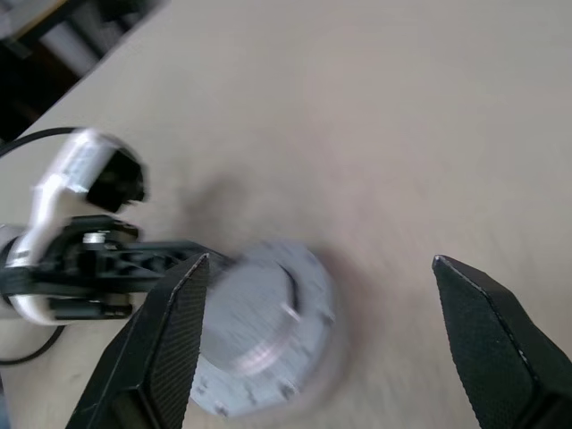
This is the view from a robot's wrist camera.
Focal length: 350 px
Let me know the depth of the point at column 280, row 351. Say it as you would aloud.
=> Fifteen centimetres.
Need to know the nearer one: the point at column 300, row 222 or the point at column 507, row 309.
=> The point at column 507, row 309.
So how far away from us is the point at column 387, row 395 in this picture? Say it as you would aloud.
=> Sixteen centimetres.
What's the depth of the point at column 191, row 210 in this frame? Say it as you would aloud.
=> Twenty-nine centimetres.
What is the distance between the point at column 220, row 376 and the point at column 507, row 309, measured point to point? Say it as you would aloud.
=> Twelve centimetres.
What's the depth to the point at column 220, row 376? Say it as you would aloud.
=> Fifteen centimetres.
